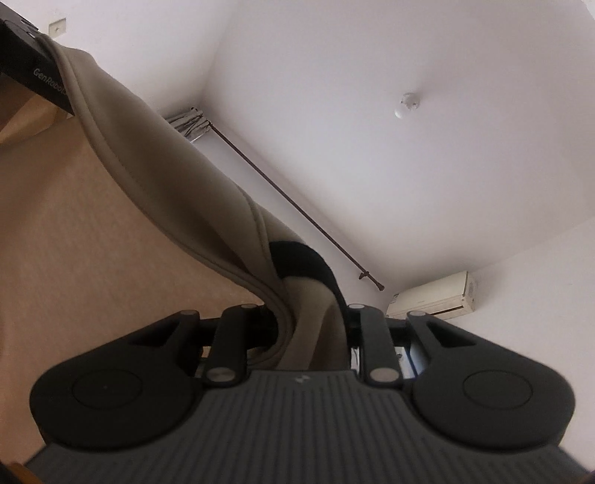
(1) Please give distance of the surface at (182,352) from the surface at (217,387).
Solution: 2.0 cm
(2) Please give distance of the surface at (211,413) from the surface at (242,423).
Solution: 0.7 cm
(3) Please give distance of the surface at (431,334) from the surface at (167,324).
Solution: 8.7 cm
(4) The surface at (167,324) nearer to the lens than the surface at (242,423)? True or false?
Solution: false
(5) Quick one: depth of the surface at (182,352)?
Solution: 7.1 cm
